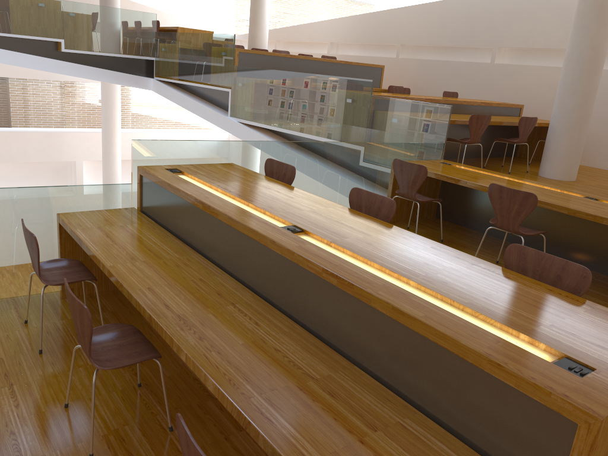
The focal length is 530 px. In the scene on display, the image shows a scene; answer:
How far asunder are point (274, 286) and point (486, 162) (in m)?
5.52

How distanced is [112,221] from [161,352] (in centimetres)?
94

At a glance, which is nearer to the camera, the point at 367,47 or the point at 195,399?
the point at 195,399

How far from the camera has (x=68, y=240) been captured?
3549mm

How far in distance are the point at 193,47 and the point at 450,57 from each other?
469cm

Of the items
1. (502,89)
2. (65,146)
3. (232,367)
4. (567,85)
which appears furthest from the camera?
(65,146)

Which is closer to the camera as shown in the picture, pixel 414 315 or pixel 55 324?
pixel 414 315

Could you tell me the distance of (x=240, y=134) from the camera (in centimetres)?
801

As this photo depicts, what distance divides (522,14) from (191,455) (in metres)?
8.89

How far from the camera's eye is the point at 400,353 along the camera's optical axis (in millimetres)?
1840

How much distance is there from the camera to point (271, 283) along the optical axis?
2462mm

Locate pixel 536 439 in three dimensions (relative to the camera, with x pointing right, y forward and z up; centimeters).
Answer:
(64, 145, -58)

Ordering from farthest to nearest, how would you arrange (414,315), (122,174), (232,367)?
(122,174) → (232,367) → (414,315)

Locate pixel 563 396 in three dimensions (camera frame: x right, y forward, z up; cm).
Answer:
(68, 137, -44)

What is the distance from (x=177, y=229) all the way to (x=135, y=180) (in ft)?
2.52

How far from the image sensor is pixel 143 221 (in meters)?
3.50

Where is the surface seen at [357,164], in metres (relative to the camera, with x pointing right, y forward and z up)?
(0.49, 4.86, 0.58)

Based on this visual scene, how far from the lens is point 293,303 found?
7.66 feet

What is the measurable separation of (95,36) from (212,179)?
6.99 m

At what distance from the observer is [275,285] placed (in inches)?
96.0

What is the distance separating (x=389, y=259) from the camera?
2.28 m

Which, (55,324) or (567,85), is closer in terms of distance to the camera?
(55,324)

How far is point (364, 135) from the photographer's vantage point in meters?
6.21
